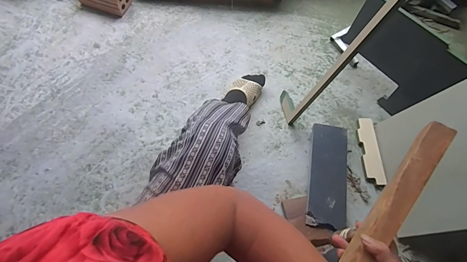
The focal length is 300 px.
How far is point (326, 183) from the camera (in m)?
0.777
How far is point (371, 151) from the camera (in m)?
0.837
